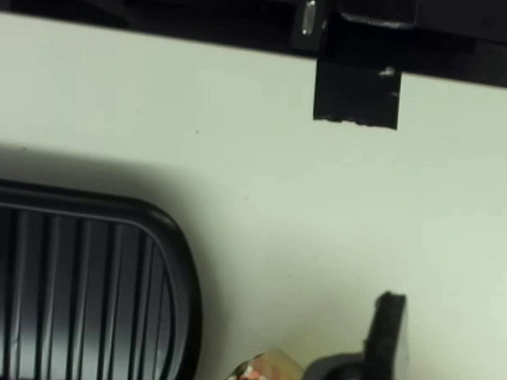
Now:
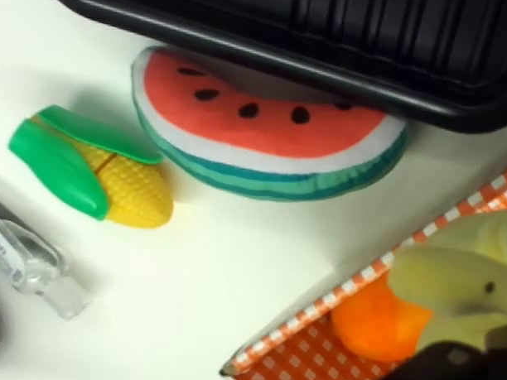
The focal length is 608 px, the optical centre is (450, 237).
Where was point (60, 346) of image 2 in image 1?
out of view
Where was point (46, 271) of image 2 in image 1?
out of view
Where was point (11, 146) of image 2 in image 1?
out of view
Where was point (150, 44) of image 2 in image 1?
out of view
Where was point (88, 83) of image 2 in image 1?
out of view
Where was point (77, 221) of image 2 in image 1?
out of view
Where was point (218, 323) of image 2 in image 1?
out of view
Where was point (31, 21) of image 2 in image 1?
out of view
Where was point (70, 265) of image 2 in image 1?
out of view
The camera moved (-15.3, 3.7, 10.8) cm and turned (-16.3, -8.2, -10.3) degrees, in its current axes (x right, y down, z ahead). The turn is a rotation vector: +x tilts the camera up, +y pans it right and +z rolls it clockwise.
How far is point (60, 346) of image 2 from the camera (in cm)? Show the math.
Match in image 1: out of view, so can't triangulate
Estimated depth ≈ 40.2 cm
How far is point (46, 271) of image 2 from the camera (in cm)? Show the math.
Match in image 1: out of view, so can't triangulate
Estimated depth ≈ 35.8 cm
